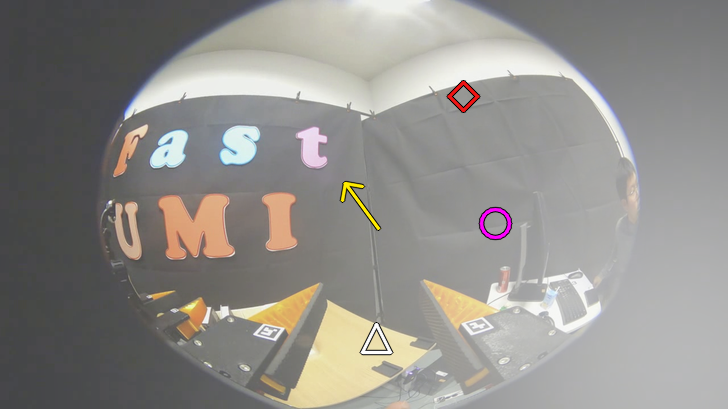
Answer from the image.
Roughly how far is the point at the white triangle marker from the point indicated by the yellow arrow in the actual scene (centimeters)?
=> 91.1 cm.
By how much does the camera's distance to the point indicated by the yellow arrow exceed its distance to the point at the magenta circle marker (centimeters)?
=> 39.2 cm.
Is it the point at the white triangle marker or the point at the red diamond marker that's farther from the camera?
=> The point at the red diamond marker.
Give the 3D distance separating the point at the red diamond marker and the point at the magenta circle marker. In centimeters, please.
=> 85.0 cm.
